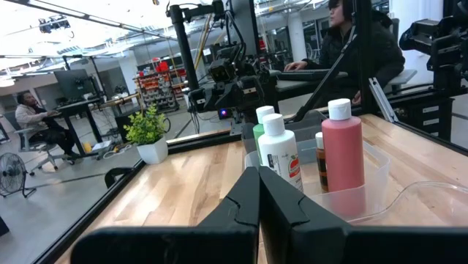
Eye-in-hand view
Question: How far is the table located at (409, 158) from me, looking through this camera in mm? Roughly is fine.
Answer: 457

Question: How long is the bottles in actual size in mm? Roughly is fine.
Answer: 125

